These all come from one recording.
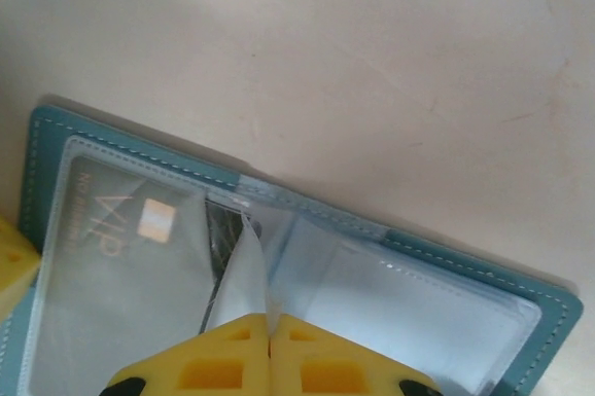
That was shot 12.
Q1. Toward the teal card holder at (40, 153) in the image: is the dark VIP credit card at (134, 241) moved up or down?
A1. up

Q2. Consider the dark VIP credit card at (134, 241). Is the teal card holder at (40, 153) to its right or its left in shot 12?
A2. left

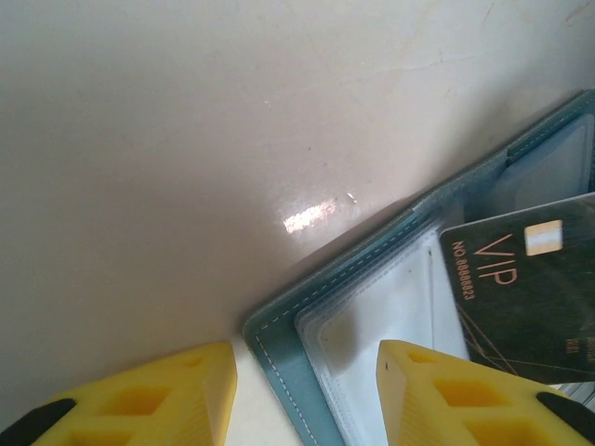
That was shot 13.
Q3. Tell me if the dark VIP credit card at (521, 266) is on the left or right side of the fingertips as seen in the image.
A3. right

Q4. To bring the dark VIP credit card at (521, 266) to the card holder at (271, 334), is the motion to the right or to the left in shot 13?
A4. left

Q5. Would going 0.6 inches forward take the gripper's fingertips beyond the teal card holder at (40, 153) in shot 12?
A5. nope

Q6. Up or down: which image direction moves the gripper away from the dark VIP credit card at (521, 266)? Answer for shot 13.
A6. down

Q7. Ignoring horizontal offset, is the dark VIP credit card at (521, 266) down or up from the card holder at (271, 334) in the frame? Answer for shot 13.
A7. up

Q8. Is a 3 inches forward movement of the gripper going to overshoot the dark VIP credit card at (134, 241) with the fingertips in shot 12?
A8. yep

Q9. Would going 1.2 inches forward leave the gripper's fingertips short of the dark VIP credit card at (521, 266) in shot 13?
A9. nope

